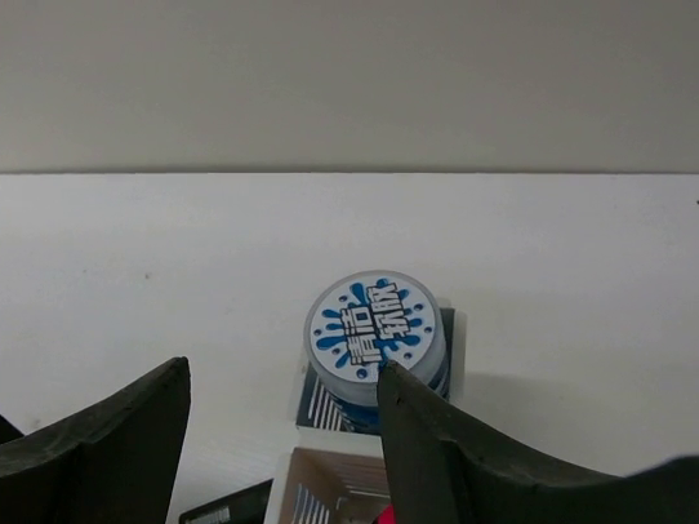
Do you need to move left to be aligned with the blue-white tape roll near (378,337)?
Nope.
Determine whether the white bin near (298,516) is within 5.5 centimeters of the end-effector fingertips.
Nope.
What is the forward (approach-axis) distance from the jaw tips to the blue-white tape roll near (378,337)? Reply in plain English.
Along the tool axis, the blue-white tape roll near (378,337) sits beyond the tool tip by 0.05 meters.
